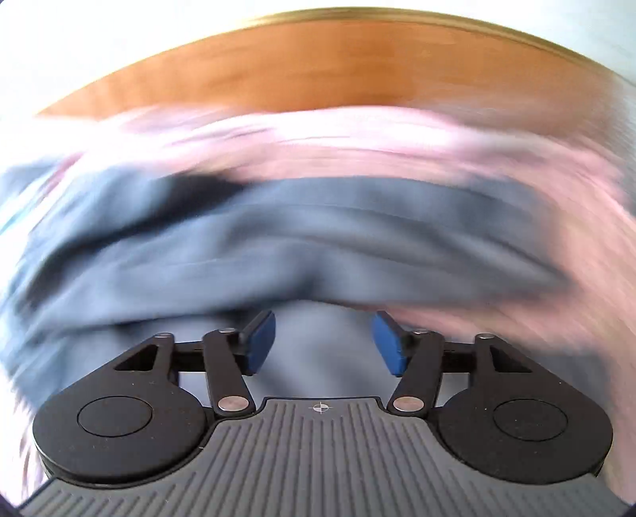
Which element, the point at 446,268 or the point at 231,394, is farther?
the point at 446,268

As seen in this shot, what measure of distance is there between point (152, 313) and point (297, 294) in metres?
0.156

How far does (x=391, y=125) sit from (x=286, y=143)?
0.181m

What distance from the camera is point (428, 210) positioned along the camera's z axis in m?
0.339

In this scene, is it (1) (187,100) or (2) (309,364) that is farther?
(1) (187,100)

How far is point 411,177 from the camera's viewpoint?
42.0 centimetres

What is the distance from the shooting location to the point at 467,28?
1.042 feet

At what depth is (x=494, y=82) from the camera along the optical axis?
37.4 centimetres

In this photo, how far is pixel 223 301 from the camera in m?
0.282

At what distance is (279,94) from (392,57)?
0.208 metres

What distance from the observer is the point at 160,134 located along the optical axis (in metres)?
0.527

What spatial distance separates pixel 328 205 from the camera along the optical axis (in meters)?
0.349

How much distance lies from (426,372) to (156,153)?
64.3 centimetres

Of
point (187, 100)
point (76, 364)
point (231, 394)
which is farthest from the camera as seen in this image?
point (187, 100)

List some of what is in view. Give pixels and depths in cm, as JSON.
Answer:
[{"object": "pink sheet", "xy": [358, 143], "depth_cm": 45.3}, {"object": "wooden panel", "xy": [318, 68], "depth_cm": 42.7}]

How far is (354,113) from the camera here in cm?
45.3

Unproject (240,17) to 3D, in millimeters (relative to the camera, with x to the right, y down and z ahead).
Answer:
(-132, -389, 362)

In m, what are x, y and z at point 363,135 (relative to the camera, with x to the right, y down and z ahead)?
(0.069, -0.188, 0.447)
